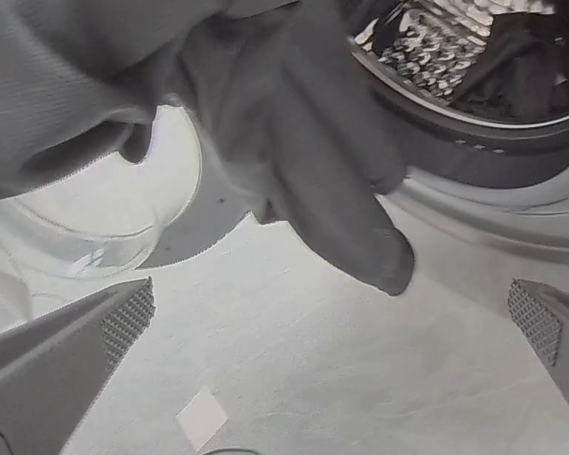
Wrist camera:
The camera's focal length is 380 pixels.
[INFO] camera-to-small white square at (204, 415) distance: 0.700 m
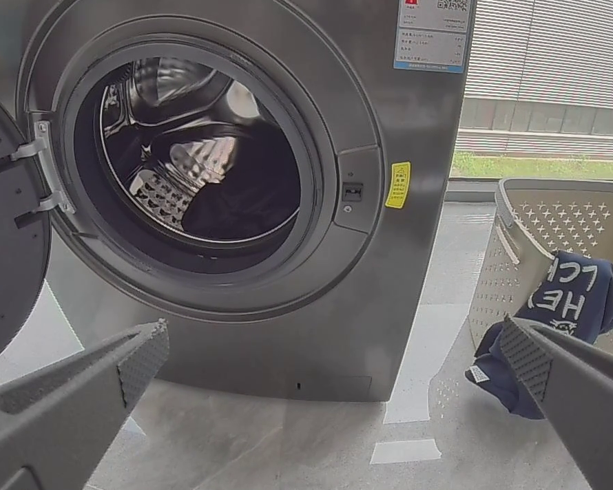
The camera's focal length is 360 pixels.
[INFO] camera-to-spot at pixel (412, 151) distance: 0.329 m
